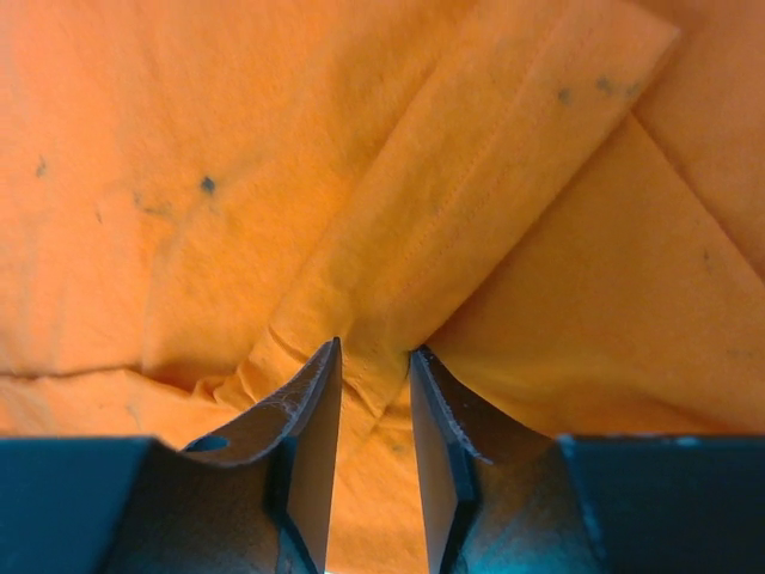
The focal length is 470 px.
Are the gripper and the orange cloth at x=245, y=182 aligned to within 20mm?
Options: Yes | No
No
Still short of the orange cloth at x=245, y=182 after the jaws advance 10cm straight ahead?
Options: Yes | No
No
